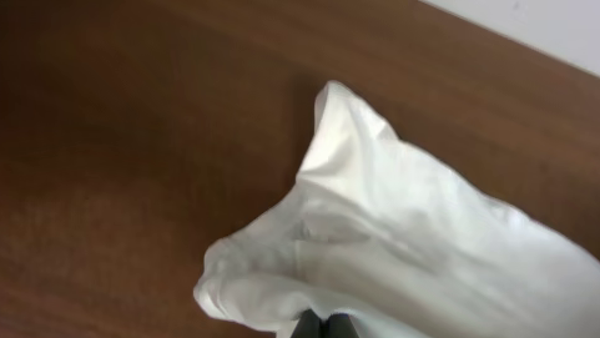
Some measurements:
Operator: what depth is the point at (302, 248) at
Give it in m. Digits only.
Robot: 0.278
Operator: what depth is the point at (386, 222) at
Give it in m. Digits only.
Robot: 0.293
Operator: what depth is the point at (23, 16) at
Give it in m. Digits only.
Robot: 0.351
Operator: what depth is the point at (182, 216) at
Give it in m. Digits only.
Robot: 0.287
